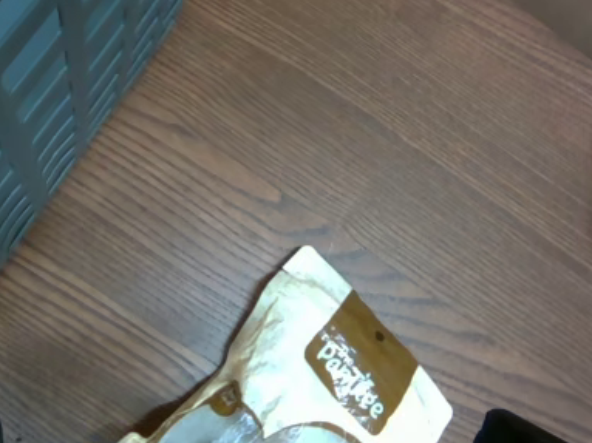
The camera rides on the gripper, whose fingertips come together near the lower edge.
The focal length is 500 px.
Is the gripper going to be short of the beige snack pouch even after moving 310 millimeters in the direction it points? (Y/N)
N
